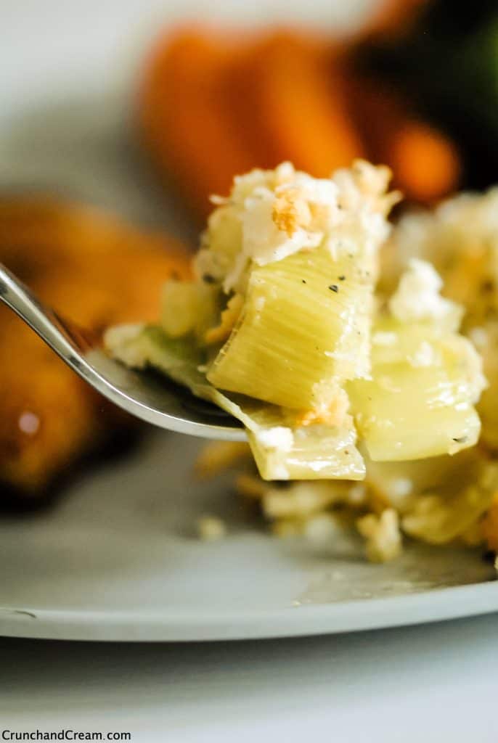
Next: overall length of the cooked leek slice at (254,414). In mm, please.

42

